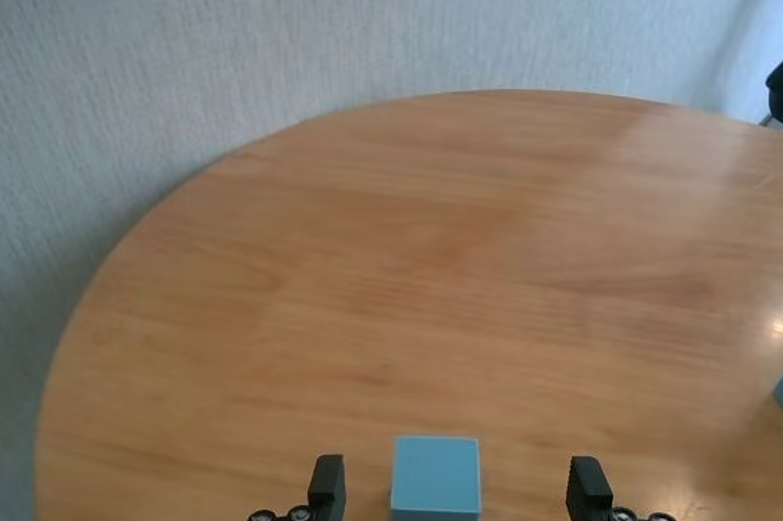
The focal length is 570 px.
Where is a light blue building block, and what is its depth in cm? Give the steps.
Pixel: (436, 495)
Edges: (391, 494), (480, 494)
Apparent size = 480 - 391 = 89 px
True size ≈ 3.0 cm
Depth = focal length × true size / apparent size = 570 × 3.0 / 89 = 19.2 cm
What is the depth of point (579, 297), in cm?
31.7
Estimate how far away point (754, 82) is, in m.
1.792
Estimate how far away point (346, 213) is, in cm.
37.4
